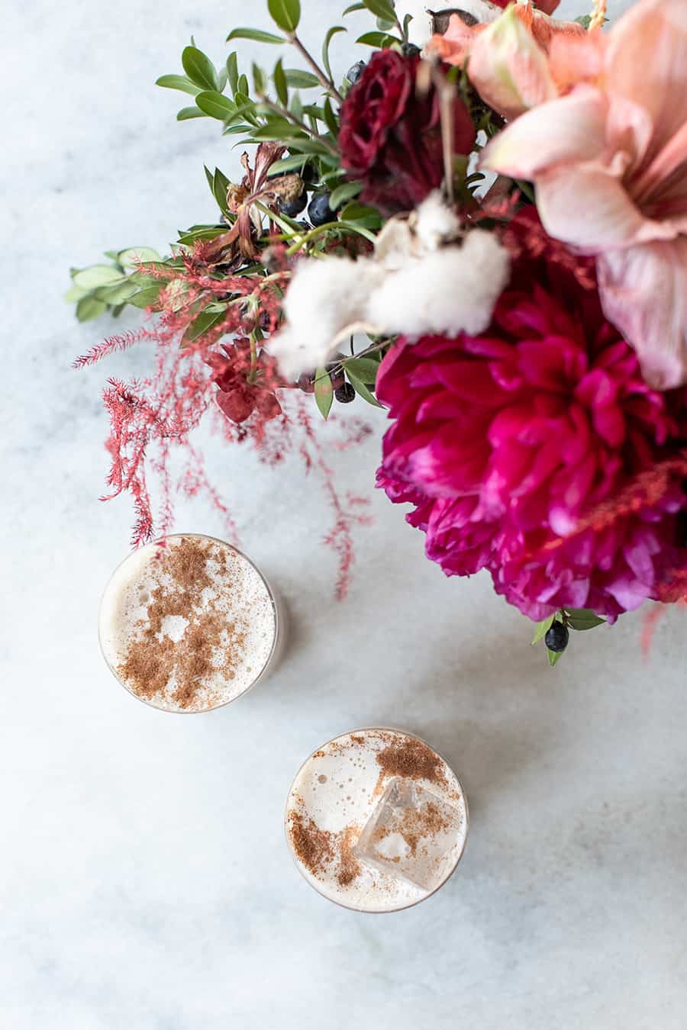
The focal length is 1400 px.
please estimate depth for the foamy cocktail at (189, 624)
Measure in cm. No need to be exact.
64 centimetres

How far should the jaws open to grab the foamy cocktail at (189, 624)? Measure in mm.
80 millimetres

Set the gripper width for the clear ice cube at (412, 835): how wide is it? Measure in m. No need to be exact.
0.04 metres

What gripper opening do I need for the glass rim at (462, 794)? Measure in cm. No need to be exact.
8 centimetres

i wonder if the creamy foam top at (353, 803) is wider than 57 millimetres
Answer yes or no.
yes

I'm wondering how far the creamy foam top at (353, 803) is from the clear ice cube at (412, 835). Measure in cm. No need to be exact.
3 centimetres

